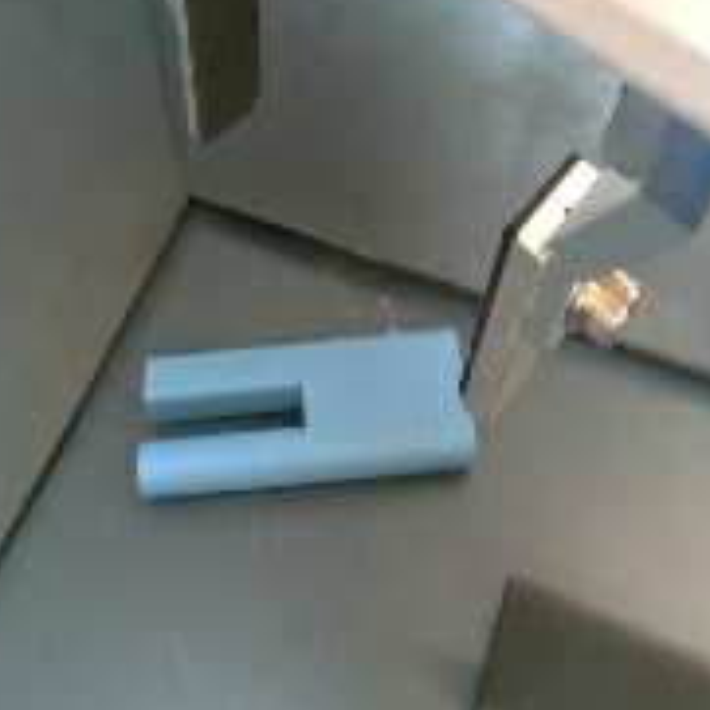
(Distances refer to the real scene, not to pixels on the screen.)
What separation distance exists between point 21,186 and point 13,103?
31mm

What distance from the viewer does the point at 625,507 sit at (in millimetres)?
284

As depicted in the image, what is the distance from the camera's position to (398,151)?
1.071ft

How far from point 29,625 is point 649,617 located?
0.852 ft

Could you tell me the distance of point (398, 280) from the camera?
1.115 feet

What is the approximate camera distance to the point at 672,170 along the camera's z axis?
0.304 feet

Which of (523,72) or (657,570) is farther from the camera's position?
(523,72)

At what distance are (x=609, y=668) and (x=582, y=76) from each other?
20.2 centimetres

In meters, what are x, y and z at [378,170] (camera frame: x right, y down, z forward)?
(0.012, -0.074, 0.329)

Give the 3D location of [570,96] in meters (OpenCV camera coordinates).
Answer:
(0.104, -0.095, 0.307)

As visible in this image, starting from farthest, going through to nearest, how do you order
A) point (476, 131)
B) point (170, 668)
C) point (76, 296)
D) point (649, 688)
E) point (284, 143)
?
point (284, 143)
point (476, 131)
point (76, 296)
point (170, 668)
point (649, 688)

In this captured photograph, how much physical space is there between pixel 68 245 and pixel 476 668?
0.786 feet

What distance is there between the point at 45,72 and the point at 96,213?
0.058 metres

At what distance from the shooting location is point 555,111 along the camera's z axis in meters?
0.309

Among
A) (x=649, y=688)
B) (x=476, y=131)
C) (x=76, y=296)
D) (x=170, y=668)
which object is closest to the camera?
(x=649, y=688)

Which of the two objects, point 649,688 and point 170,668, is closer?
point 649,688

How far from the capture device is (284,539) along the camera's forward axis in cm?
27.2

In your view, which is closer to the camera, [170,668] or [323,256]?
[170,668]

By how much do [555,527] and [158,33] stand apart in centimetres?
29.2

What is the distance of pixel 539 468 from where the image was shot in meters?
0.291

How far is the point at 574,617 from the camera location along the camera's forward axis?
0.733 feet

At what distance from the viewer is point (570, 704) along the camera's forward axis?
0.752ft

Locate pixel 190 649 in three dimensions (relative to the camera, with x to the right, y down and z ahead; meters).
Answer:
(-0.068, 0.091, 0.249)
